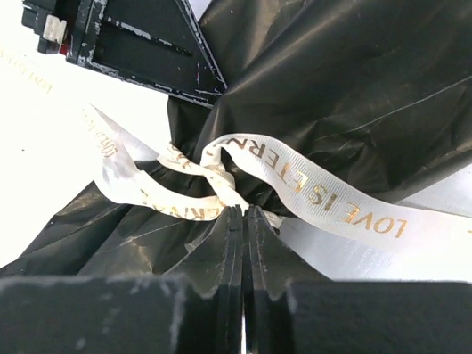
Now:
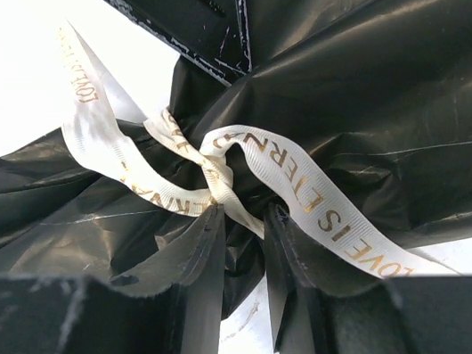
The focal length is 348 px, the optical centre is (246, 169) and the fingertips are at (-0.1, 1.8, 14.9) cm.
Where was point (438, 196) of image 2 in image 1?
[409, 154]
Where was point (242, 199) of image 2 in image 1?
[248, 197]
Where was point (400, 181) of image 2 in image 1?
[375, 148]
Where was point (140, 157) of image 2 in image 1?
[154, 183]
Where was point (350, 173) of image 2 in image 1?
[331, 152]
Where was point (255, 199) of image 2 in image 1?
[260, 195]
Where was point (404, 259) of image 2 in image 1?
[395, 212]
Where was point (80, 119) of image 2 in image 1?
[106, 169]
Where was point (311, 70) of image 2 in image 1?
[270, 74]
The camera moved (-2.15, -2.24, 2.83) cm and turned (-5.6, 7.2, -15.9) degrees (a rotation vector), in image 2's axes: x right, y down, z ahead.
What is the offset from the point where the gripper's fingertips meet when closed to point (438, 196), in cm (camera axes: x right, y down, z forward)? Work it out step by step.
Match in image 1: (409, 154)
Lens distortion: small
Without the rotation = (409, 154) rotated by (5.6, -7.2, 15.9) degrees = (362, 159)
Parallax in x = 362 - 438 = -76 px
Pixels from centre = 362 - 246 = 116 px
Depth = (focal length * move right - pixels from centre * move ahead) / parallax = (348 * (-2.15) - 116 * 2.83) / (-76) = (-748.2 - 328.28) / (-76) = -1076.48 / (-76) = 14.2 cm
Right of the camera = (x - centre x) * depth / focal length = (438 - 246) * 14.2 / 348 = 7.8 cm
Down from the camera = (y - centre y) * depth / focal length = (196 - 169) * 14.2 / 348 = 1.1 cm
From the fingertips = (right, down, depth) - fingertips = (7.8, 1.1, 14.2) - (-0.1, 1.8, 14.9) = (7.9, -0.7, -0.7) cm
Between the fingers? no
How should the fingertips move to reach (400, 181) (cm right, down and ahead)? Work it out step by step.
Match in image 1: (375, 148)
Lens distortion: small
Without the rotation = (375, 148) rotated by (5.6, -7.2, 15.9) degrees = (334, 145)
Parallax in x = 334 - 400 = -66 px
Pixels from centre = 334 - 246 = 88 px
Depth = (focal length * move right - pixels from centre * move ahead) / parallax = (348 * (-2.15) - 88 * 2.83) / (-66) = (-748.2 - 249.04) / (-66) = -997.24 / (-66) = 15.1 cm
Right of the camera = (x - centre x) * depth / focal length = (400 - 246) * 15.1 / 348 = 6.7 cm
Down from the camera = (y - centre y) * depth / focal length = (181 - 169) * 15.1 / 348 = 0.5 cm
From the fingertips = (right, down, depth) - fingertips = (6.7, 0.5, 15.1) - (-0.1, 1.8, 14.9) = (6.8, -1.3, 0.2) cm
Between the fingers? no
